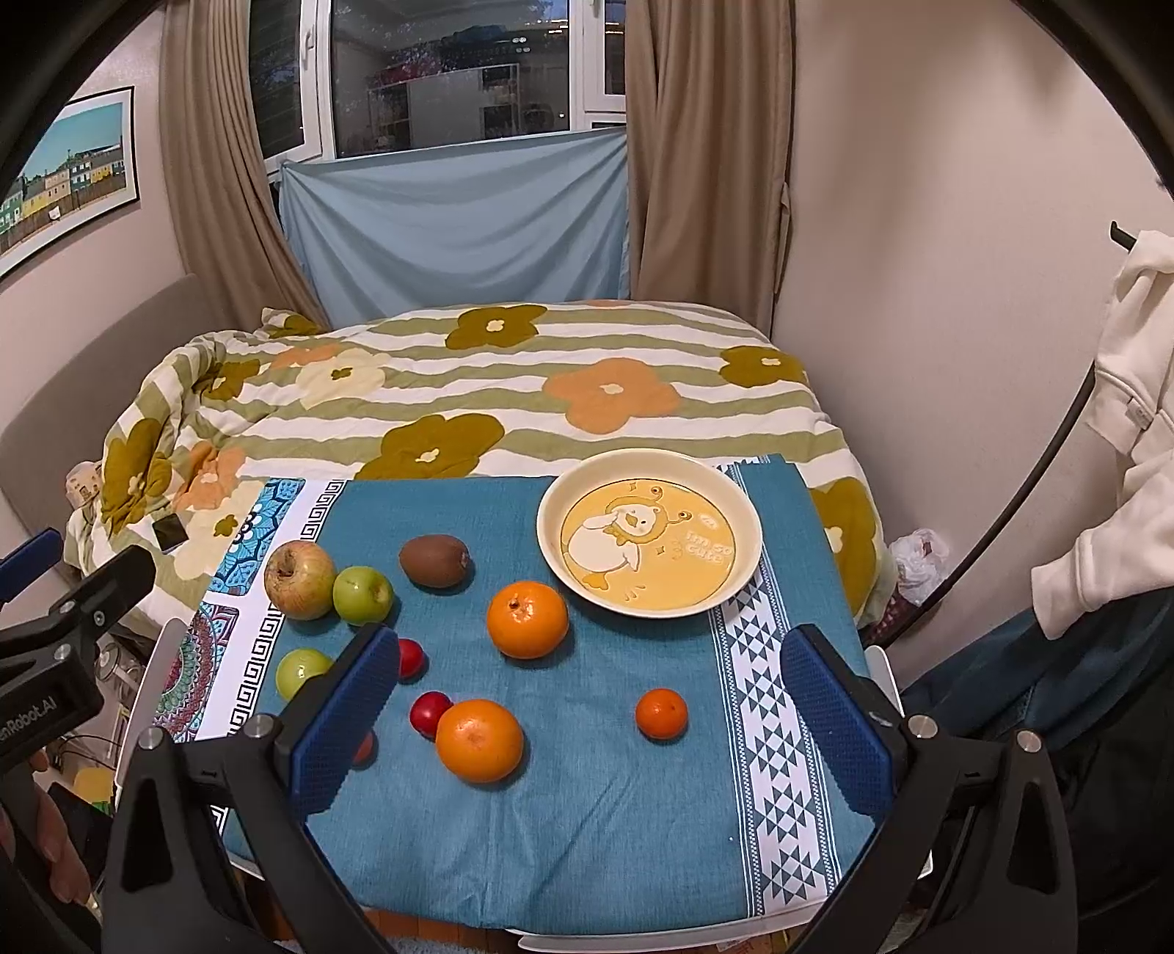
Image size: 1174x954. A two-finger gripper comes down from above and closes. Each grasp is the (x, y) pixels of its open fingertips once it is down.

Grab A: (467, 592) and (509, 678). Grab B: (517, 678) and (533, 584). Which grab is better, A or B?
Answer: B

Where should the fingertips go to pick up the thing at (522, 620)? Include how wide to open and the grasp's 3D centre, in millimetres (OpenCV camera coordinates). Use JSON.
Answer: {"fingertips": [[477, 638], [582, 618]], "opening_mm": 82, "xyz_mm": [-45, 97, 332]}

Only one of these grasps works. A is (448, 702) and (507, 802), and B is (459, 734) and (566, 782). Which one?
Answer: A

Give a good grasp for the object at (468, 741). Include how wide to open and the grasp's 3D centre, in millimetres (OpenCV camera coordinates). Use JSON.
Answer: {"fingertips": [[438, 778], [528, 713]], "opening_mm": 80, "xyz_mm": [-72, 167, 270]}

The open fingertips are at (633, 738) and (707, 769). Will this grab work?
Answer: No

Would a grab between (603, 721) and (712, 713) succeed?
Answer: Yes

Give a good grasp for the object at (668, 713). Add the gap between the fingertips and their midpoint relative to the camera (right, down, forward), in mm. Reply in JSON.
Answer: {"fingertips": [[623, 704], [696, 732]], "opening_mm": 57, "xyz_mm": [51, 155, 293]}

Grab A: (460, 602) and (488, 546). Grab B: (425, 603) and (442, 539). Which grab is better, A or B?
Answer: B

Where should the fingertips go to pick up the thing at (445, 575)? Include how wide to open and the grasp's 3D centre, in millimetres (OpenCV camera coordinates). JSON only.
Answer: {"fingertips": [[398, 569], [476, 556]], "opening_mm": 76, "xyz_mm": [-138, 55, 393]}

